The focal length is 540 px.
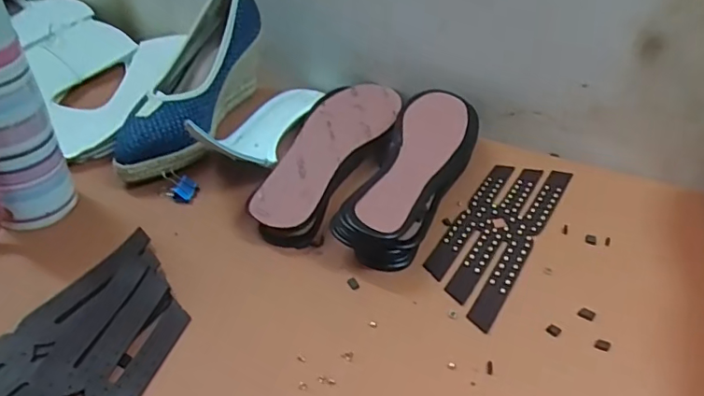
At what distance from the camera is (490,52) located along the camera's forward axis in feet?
1.83

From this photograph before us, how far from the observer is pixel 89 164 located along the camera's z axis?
1.662ft

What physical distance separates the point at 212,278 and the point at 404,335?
148 mm

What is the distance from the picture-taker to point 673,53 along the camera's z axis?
472mm

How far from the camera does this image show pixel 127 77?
0.59 metres

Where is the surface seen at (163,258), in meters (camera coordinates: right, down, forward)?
(-0.145, 0.046, 0.416)

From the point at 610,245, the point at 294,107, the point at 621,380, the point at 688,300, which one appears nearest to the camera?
the point at 621,380

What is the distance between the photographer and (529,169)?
1.764 feet

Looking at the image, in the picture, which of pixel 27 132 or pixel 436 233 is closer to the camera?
pixel 27 132

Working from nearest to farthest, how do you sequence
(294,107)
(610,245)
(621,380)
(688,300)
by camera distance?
(621,380) → (688,300) → (610,245) → (294,107)

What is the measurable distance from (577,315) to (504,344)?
67 millimetres

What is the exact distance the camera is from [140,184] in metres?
0.48

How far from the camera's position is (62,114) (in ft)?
1.45

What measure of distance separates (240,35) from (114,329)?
1.016 feet

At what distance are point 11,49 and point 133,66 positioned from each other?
227mm

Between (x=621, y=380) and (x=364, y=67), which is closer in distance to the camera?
(x=621, y=380)

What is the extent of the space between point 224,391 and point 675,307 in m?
0.34

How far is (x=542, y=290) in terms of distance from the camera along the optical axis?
0.42 metres

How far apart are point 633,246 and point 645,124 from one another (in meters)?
0.13

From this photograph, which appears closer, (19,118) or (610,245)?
(19,118)

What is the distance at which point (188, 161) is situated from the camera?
49.8 centimetres

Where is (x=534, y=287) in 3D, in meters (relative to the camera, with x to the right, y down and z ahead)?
(0.143, 0.070, 0.424)

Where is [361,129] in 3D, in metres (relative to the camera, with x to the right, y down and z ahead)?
(0.010, -0.068, 0.537)
